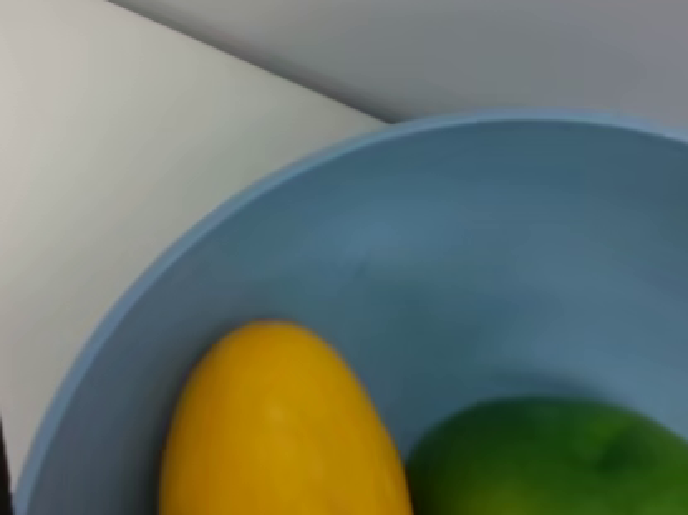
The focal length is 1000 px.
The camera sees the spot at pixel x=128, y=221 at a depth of 31 cm.
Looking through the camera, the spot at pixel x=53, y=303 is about 30 cm away.
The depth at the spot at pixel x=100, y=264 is 30 cm.
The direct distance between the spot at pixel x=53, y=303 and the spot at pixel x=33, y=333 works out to 1 cm.
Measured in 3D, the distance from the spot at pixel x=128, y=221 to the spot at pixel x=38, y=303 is 4 cm.
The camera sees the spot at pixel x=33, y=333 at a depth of 29 cm.
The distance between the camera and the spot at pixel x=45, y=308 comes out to 29 cm.
